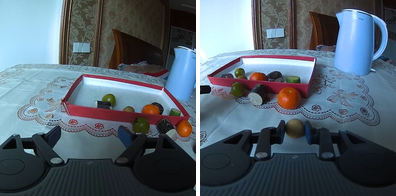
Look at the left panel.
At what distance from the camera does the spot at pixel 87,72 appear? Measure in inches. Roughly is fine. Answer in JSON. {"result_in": 21}
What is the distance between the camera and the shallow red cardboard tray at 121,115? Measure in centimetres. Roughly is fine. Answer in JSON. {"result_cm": 22}
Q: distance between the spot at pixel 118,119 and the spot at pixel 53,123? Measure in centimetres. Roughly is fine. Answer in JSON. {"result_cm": 13}
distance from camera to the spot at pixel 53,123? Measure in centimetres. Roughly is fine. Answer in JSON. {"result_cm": 20}
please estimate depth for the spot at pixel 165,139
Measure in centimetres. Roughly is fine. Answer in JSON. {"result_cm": 8}
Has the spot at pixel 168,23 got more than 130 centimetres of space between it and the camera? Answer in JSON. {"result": true}
